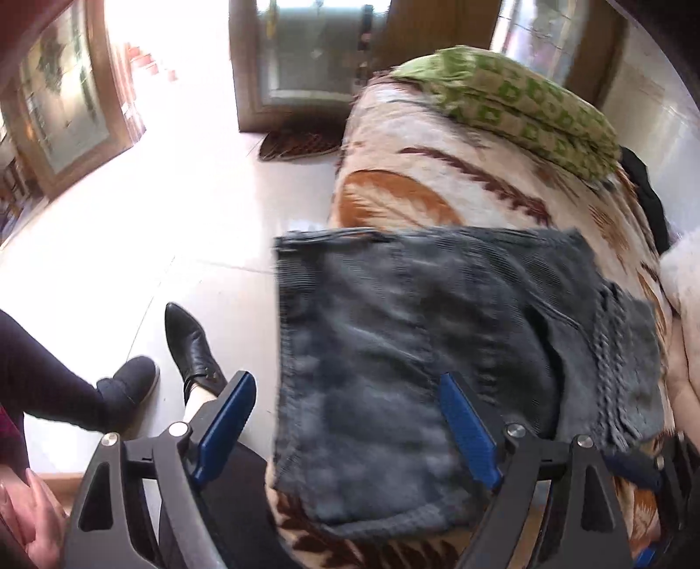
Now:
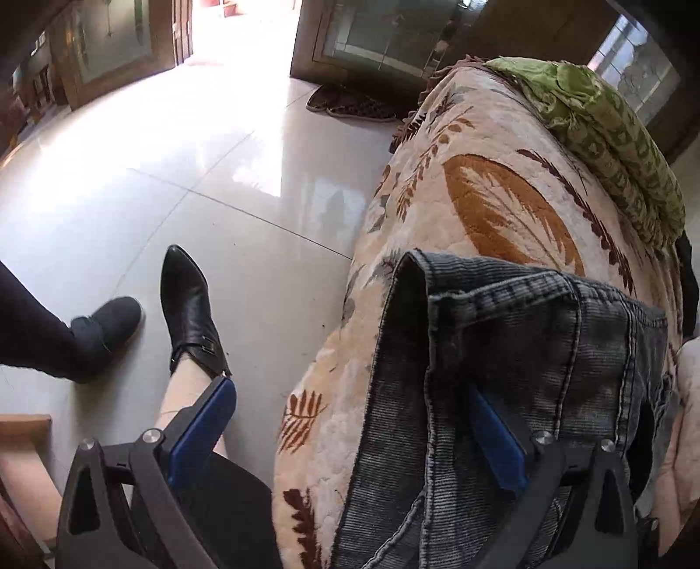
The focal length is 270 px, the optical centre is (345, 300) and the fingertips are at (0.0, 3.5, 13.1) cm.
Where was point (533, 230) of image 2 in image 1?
[400, 210]
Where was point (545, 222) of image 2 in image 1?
[417, 200]
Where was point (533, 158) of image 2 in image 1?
[415, 152]
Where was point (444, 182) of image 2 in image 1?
[336, 200]
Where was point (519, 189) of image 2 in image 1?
[392, 183]
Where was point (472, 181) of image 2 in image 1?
[351, 193]
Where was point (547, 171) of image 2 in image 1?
[428, 158]
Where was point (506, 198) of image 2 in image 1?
[377, 195]
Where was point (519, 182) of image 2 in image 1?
[392, 178]
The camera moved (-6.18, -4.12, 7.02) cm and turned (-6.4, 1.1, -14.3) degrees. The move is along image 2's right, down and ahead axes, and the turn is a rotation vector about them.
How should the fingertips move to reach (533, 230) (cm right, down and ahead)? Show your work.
In image 1: (400, 210)
Lens distortion: too large to triangulate
Estimated depth: about 14.4 cm
Right of the camera: about 12.6 cm
Down from the camera: about -4.8 cm
From the fingertips = (right, down, depth) - fingertips = (12.6, -4.8, 14.4) - (0.0, 3.5, 13.1) = (12.6, -8.3, 1.3) cm
Would closing now pinch that exact spot? no
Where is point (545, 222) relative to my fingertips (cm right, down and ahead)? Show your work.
In image 1: (417, 200)
Lens distortion: too large to triangulate
Estimated depth: about 15.0 cm
Right of the camera: about 14.6 cm
Down from the camera: about -5.7 cm
From the fingertips = (right, down, depth) - fingertips = (14.6, -5.7, 15.0) - (0.0, 3.5, 13.1) = (14.6, -9.2, 1.9) cm
Would closing now pinch that exact spot? no
